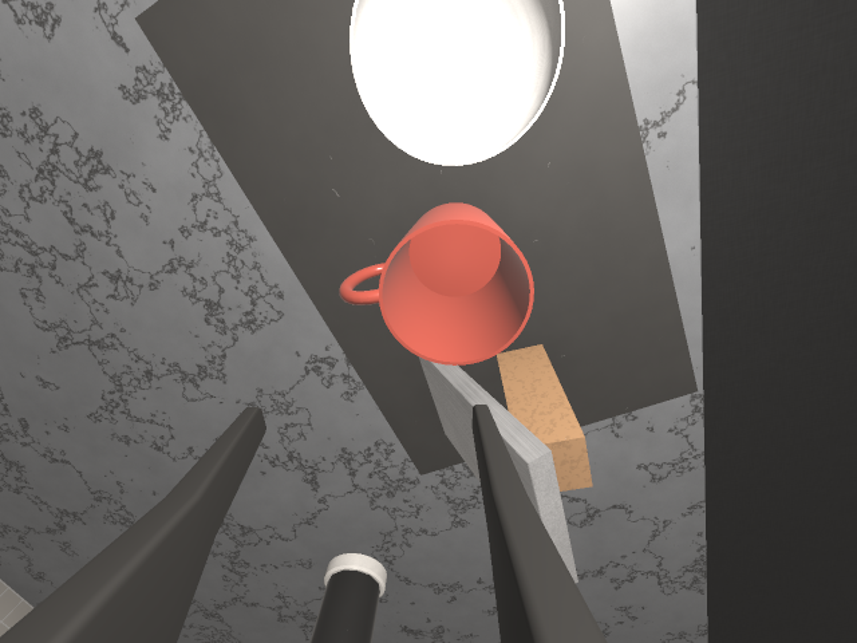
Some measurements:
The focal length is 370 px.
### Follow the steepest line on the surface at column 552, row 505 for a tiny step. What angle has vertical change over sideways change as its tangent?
around 25°

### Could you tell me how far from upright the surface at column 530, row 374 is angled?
around 0°

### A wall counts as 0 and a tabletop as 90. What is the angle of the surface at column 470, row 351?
around 2°

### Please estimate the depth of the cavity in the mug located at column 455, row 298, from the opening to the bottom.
around 11.6 cm

